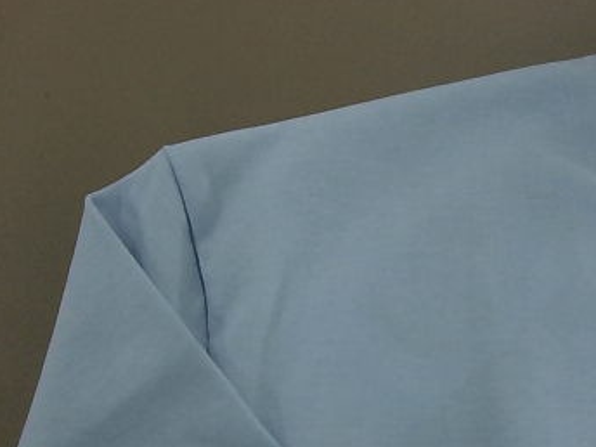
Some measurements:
[request] Please determine how far apart the spot at (x=0, y=345) and the spot at (x=444, y=330) are. Report lengths in meters. Format: JSON
[reply] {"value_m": 0.132}
[request] How much greater is the camera distance to the spot at (x=44, y=125) than to the spot at (x=323, y=338)? Report lengths in meters. Format: JSON
[reply] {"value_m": 0.057}
[request] How much extra distance from the camera does the spot at (x=314, y=146) have compared with the spot at (x=444, y=330)? Report lengths in meters. Format: JSON
[reply] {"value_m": 0.038}
[request] So how far away from us is the spot at (x=0, y=345) in this picture? Report lengths in meters. Format: JSON
[reply] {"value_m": 0.245}
[request] How far into the scene is the spot at (x=236, y=203), counting from the camera? Report lengths in meters. Format: JSON
[reply] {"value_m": 0.258}
[request] Estimate depth: the spot at (x=163, y=366). Report lengths in meters. Format: JSON
[reply] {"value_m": 0.233}
[request] What is the distance between the spot at (x=163, y=366) and the spot at (x=314, y=146), measured point to point? Report lengths in meters. Format: JSON
[reply] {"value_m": 0.086}
